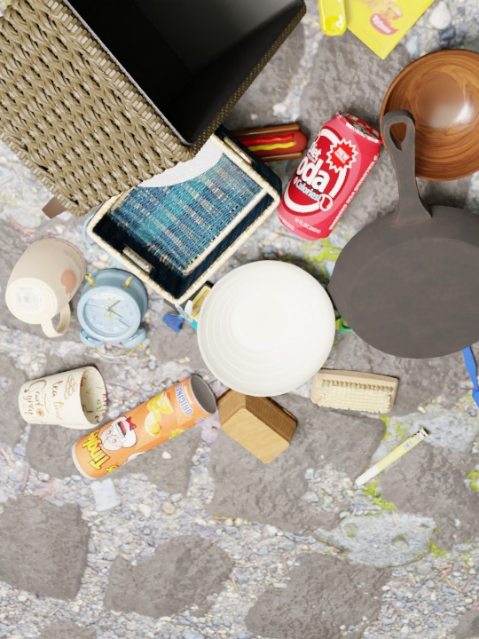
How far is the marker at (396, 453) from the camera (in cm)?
118.3
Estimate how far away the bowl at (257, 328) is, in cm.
104.7
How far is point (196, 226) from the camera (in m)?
0.901
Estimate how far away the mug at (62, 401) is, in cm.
113.7
